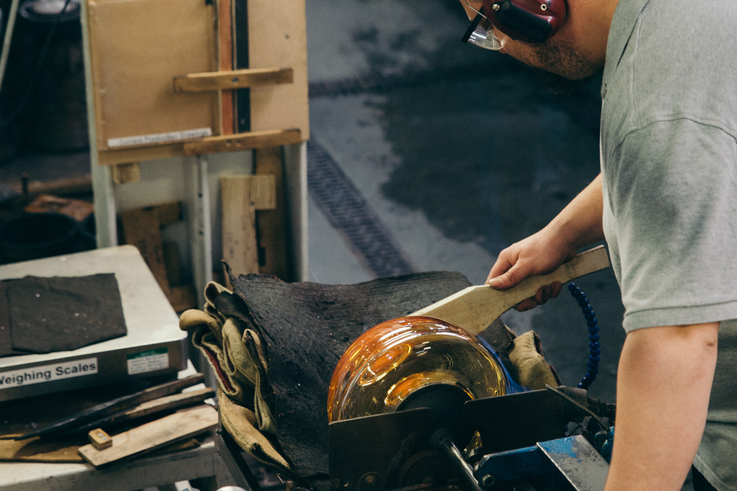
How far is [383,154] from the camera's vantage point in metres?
4.92

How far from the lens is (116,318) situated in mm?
2346

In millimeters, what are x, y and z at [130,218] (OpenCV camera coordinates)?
(-636, -72, 2970)

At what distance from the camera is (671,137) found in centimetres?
119

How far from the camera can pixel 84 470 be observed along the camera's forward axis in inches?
82.9

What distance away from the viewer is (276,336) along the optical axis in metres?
1.99

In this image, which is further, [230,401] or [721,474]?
[230,401]

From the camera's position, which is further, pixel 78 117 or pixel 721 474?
pixel 78 117

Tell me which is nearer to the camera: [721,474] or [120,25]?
[721,474]

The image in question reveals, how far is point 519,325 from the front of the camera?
3.70 meters

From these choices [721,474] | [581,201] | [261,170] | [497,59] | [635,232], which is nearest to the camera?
[635,232]

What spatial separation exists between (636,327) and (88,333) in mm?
1392

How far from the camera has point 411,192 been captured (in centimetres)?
460

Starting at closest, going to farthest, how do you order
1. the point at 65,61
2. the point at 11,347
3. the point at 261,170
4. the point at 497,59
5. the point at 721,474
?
1. the point at 721,474
2. the point at 11,347
3. the point at 261,170
4. the point at 65,61
5. the point at 497,59

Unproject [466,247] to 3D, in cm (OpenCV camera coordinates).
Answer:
(36, 1, 416)

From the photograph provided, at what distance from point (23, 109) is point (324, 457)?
2855 mm

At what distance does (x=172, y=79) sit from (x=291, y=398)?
1086mm

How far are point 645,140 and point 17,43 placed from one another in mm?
3461

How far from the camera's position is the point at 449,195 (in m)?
4.56

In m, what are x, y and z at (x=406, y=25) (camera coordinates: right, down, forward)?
(0.21, -1.24, 6.29)

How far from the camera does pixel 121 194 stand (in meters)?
2.95

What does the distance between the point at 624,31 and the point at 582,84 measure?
266 mm

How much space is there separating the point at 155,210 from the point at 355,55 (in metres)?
3.08
